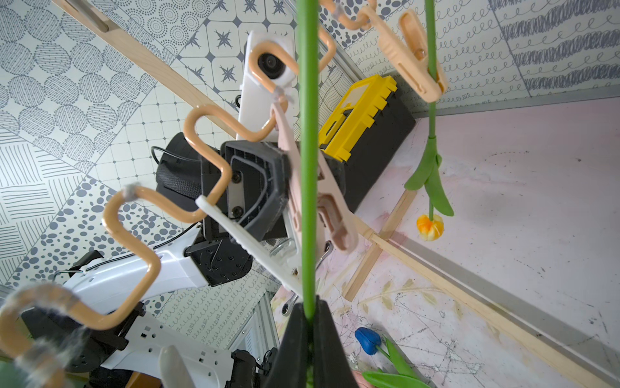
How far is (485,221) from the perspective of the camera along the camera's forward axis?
355 millimetres

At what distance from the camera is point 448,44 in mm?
448

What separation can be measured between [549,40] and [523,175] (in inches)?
7.87

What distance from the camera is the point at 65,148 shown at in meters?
0.514

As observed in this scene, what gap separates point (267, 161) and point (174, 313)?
31.19 inches

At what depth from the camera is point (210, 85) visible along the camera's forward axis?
59.2 centimetres

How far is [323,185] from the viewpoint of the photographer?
0.092m

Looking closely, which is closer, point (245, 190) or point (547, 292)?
point (245, 190)

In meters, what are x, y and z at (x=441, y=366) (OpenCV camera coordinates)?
(0.186, 0.228, 0.299)

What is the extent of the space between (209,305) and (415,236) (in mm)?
658

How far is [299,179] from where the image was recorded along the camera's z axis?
89 mm

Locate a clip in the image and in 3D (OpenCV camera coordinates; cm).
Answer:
[337,220], at (1.2, 1.2, 8.8)

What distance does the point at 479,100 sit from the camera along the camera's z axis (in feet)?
1.664

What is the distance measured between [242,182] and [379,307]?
39.0 centimetres

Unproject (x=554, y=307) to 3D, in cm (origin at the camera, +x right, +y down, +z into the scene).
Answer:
(28.7, 12.7, 25.1)

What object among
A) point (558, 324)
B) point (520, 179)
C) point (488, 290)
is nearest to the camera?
point (558, 324)

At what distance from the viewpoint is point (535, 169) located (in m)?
0.341

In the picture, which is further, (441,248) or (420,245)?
(420,245)
